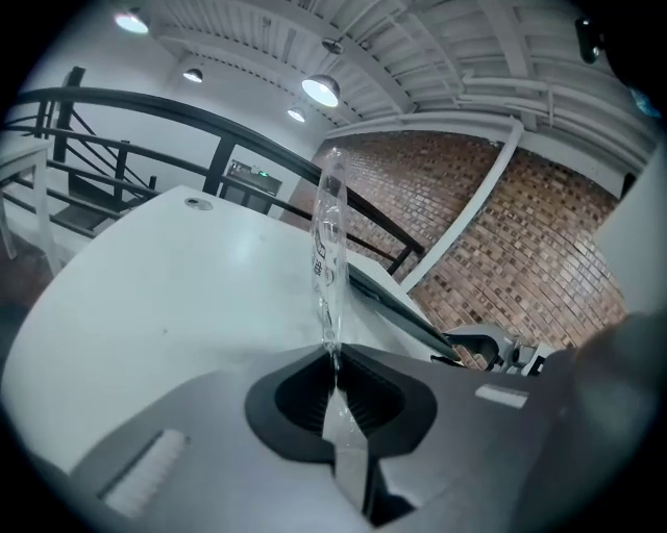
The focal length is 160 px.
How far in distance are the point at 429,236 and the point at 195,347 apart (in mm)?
1638

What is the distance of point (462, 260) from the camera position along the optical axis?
1.050 metres

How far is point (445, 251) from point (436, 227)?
26.4 centimetres

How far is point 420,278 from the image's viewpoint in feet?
3.899

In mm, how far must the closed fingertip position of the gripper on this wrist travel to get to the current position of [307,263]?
246

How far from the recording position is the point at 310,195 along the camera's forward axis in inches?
156.71

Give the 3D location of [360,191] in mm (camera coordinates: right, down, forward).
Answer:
(438, -1177, 2328)

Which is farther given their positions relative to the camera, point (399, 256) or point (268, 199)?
point (399, 256)

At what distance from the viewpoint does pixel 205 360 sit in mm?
98

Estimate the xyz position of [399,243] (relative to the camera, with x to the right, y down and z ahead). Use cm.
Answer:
(71.1, -23.3, 157.4)

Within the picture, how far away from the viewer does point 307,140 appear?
168.46 inches

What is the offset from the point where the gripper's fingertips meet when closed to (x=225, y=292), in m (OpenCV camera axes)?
(-0.136, -0.021, 0.056)

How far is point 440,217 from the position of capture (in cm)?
127.5

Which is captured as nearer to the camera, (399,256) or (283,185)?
(399,256)

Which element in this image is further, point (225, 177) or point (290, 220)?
point (290, 220)

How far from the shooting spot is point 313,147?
4486mm

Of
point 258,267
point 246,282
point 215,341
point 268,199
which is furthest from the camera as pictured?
point 268,199

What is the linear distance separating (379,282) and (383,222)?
620mm

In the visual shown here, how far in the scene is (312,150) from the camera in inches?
178.76

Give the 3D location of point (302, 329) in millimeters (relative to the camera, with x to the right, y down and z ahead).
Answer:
(-38, 82, 190)

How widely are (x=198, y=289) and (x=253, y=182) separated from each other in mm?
5885

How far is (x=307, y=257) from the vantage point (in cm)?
36.8

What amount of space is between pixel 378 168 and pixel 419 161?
693 millimetres

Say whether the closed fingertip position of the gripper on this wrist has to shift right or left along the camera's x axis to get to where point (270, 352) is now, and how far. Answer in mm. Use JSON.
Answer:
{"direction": "left", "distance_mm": 71}

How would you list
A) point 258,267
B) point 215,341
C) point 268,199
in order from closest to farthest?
point 215,341 → point 258,267 → point 268,199

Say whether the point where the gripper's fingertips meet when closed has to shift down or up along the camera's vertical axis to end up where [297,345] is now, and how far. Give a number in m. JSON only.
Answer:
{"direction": "down", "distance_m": 0.039}

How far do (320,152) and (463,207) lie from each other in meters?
4.894
